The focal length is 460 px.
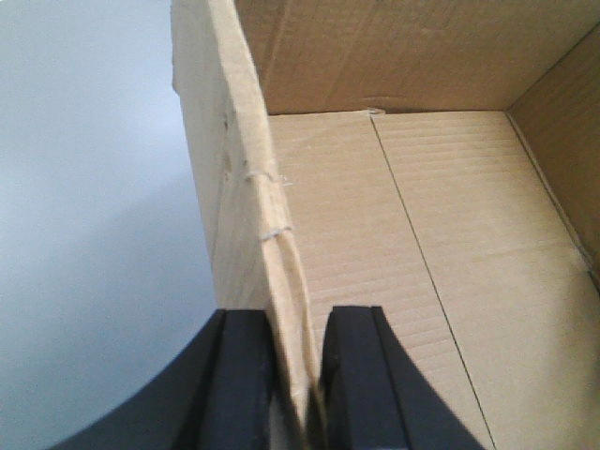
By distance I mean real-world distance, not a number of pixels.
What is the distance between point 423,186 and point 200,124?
252mm

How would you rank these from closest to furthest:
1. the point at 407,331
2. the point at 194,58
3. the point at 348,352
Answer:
the point at 348,352 < the point at 194,58 < the point at 407,331

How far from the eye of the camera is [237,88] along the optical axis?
0.10 metres

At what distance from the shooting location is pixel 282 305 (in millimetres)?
87

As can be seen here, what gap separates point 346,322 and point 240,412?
1.16 inches

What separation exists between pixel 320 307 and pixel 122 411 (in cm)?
23.2

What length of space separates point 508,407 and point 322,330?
0.13m

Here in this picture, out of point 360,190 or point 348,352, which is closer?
point 348,352

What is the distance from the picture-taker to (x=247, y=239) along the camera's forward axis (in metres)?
0.10

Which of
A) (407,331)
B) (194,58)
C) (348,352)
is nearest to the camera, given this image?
(348,352)

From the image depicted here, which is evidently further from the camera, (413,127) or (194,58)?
(413,127)

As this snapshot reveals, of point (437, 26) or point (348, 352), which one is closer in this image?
point (348, 352)

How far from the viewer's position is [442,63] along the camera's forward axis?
33.7cm

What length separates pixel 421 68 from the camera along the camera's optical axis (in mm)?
336

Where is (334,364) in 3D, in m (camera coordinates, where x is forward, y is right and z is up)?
(0.084, 0.008, -0.029)

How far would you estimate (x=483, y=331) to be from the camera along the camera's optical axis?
0.32 metres

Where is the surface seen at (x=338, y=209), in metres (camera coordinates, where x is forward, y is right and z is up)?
(0.333, 0.036, -0.004)

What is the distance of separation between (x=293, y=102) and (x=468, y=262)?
0.17 metres

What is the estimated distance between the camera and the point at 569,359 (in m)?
0.33

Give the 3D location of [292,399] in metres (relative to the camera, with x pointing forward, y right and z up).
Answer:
(0.085, 0.001, -0.036)

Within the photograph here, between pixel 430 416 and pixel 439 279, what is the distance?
275 millimetres

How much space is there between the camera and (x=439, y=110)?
390 millimetres

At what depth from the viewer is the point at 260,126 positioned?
0.304 ft
